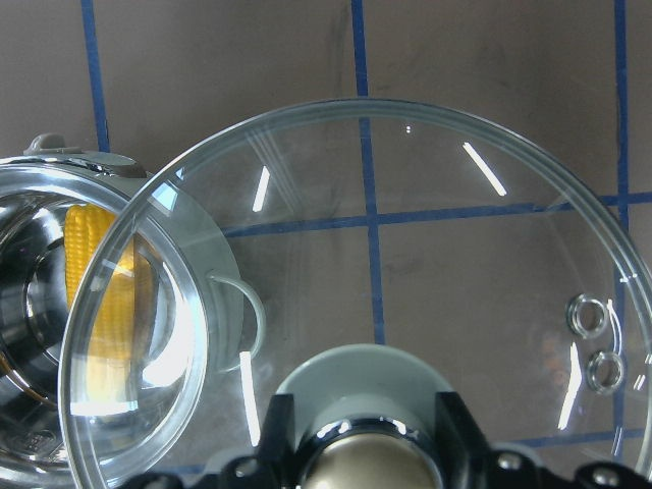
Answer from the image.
gripper to the corn: go left or go right? Return JSON. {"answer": "left"}
how far do the fingers have to go forward to get to the corn
(Unit: mm) Return JSON. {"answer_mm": 197}
